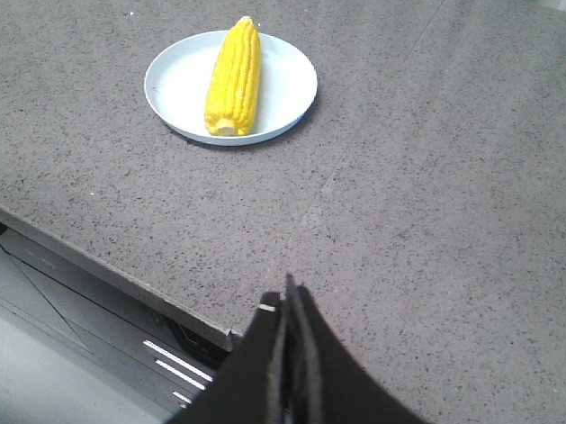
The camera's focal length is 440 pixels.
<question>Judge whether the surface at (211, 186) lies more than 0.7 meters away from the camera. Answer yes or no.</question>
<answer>no</answer>
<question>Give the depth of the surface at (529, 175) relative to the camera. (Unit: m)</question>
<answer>0.437 meters</answer>
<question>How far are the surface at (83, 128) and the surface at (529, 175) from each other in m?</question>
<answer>0.446 meters</answer>
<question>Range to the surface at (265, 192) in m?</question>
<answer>0.410 meters</answer>
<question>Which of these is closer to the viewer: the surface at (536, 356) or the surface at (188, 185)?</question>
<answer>the surface at (536, 356)</answer>
